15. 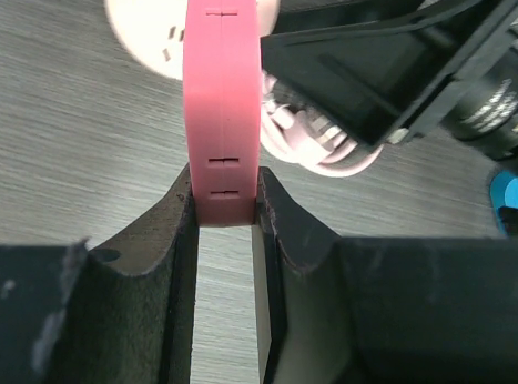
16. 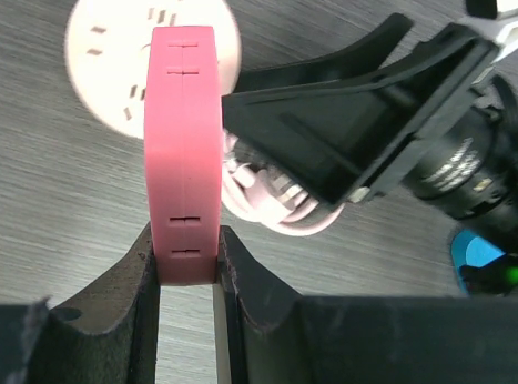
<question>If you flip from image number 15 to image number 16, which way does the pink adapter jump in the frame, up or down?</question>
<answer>Down</answer>
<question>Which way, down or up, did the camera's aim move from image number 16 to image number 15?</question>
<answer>Down</answer>
